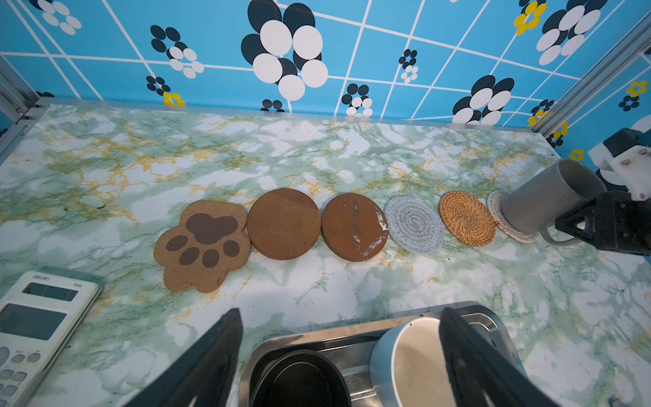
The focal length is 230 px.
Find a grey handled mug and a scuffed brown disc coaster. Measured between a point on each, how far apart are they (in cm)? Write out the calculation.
Grey handled mug: at (566, 185), depth ≈ 33.6 cm
Scuffed brown disc coaster: at (353, 221), depth ≈ 36.8 cm
Gap across the image ≈ 31.5 cm
Depth gap = 36.8 - 33.6 = 3.2 cm
Total distance = √(gap across the image² + depth gap²) = √(31.5² + 3.2²) = 31.7 cm
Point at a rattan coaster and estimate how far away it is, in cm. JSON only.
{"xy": [466, 216], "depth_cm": 42.4}
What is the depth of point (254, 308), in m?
0.29
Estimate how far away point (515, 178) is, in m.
0.52
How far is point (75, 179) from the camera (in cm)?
33.4
